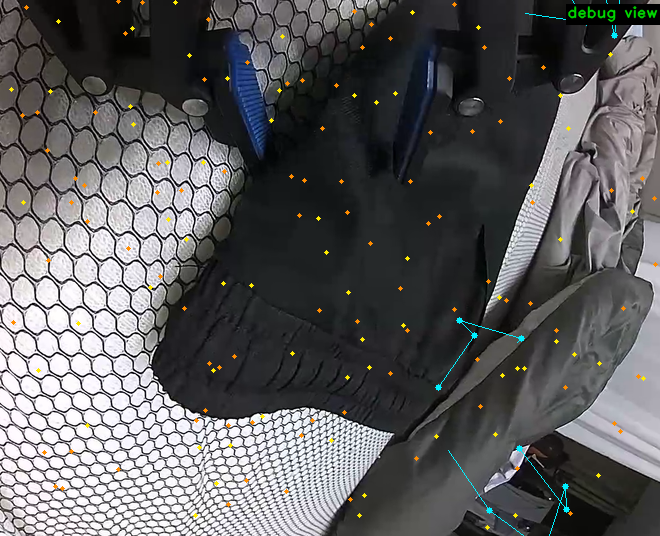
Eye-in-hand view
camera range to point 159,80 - 2.6 inches
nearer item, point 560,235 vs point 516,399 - point 516,399
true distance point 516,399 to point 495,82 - 18.6 inches
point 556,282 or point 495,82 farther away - point 556,282
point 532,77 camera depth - 2.6 inches
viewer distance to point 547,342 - 17.9 inches
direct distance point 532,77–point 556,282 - 28.9 inches
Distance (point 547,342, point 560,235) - 13.3 inches
